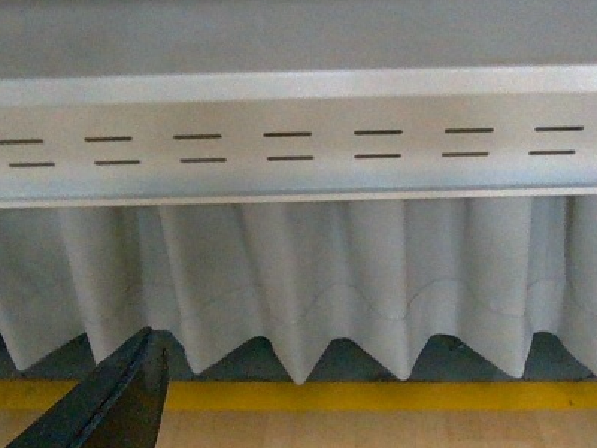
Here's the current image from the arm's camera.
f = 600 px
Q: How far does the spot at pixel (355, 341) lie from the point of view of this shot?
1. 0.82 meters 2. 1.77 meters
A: 1.
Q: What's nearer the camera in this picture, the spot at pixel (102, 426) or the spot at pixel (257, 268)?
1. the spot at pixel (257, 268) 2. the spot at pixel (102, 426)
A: 2.
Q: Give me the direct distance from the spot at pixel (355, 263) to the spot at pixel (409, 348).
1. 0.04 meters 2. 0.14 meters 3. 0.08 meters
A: 2.
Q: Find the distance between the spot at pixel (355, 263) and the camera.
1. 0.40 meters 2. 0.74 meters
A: 2.
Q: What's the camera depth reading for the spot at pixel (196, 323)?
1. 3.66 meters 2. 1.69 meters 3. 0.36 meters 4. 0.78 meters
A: 4.
